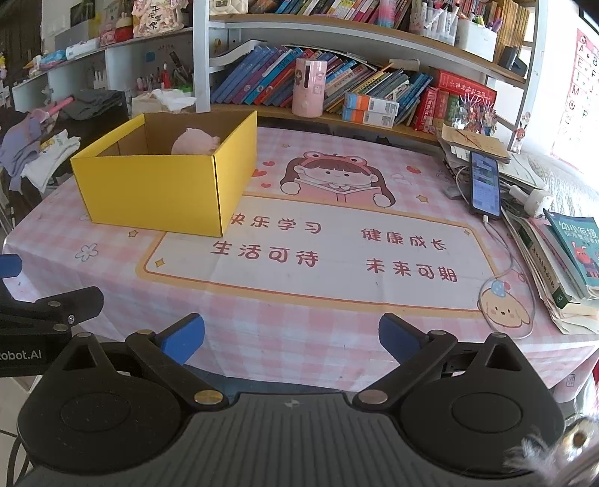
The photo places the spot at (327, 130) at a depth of 29.9 in.
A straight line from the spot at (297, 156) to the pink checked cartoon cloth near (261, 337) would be 16.5 in long.
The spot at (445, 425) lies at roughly 1.7 in from the camera.
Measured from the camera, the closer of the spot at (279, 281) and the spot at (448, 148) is the spot at (279, 281).
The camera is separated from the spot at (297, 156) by 23.0 in.
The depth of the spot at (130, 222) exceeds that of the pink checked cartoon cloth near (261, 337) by 2.9 in.
